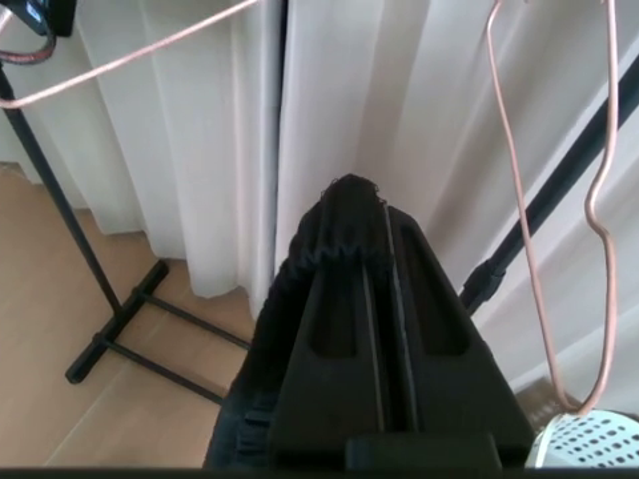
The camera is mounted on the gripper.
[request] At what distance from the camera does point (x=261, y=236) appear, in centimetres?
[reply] The camera sees point (x=261, y=236) at a depth of 95.6 cm.
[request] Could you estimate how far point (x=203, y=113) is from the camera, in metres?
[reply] In camera coordinates, point (x=203, y=113) has a depth of 0.718 m.
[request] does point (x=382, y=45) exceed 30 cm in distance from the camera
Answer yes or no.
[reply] yes
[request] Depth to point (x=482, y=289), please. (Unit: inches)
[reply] Relative to the camera, point (x=482, y=289) sits at a depth of 18.4 in.
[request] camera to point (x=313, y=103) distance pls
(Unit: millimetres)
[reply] The estimated depth of point (x=313, y=103) from the camera is 607 mm.
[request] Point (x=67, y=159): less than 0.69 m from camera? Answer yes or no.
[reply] no
